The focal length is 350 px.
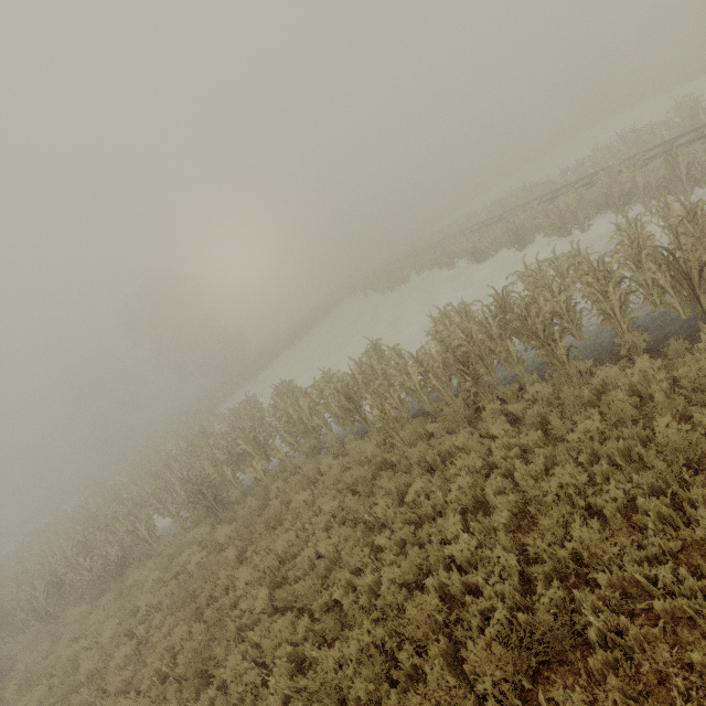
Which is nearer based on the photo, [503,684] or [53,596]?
[503,684]

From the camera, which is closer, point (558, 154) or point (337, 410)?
point (337, 410)

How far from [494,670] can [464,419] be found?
4.94 m

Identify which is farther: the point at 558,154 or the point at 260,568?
the point at 558,154

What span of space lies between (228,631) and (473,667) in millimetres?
5033

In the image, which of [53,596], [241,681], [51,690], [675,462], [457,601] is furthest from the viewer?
[53,596]

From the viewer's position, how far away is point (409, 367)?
388 inches

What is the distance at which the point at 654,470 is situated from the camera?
15.1 feet

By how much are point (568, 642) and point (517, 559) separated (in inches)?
48.1

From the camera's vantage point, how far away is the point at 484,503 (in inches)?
248

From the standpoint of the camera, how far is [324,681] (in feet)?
17.0

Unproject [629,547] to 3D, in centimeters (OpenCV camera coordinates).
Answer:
(321, 226, 410)

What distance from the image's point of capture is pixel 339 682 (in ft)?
16.3

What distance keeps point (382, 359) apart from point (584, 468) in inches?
387

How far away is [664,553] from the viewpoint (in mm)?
4148

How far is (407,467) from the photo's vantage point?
8.11 metres

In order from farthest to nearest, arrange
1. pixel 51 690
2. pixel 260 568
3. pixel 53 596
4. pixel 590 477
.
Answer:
pixel 53 596 → pixel 51 690 → pixel 260 568 → pixel 590 477

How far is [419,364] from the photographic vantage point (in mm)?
10812

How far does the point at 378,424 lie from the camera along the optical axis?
8680 millimetres

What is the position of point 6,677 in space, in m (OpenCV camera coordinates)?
(-11.35, 10.63, 11.55)
